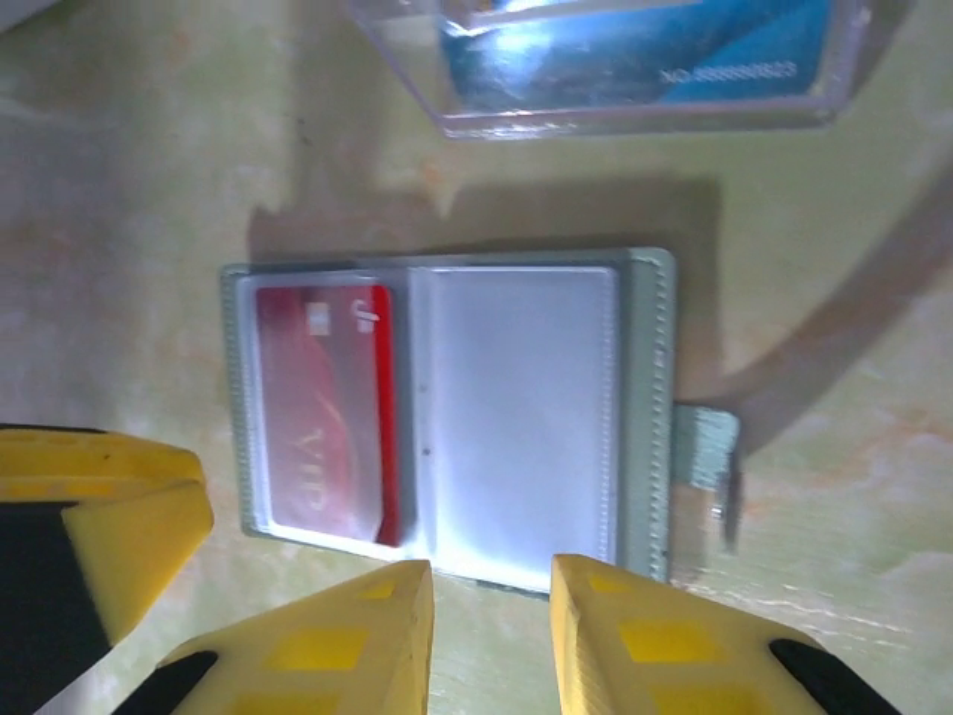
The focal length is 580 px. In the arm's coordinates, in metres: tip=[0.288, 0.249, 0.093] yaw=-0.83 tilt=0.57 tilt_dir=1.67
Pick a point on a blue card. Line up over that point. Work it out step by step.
Blue card: pixel (655, 60)
Going straight down, the gripper lands at: (610, 465)
Offset right in the picture ≈ 0.013 m
Offset up in the picture ≈ 0.098 m
Picture right, in the arm's axes = (cos(yaw), sin(yaw)) = (cos(-0.83), sin(-0.83)) = (0.675, -0.738)
Picture up, in the arm's axes = (-sin(yaw), cos(yaw)) = (0.738, 0.675)
Move = offset right * picture right + offset up * picture up = 0.013 * (0.675, -0.738) + 0.098 * (0.738, 0.675) = (0.081, 0.057) m
New position = tip + move = (0.288, 0.249) + (0.081, 0.057) = (0.369, 0.306) m
Distance to move = sqrt(0.081^2 + 0.057^2) = 0.099 m
Already lined up (within 0.02 m)? 0.099 >= 0.02, so no
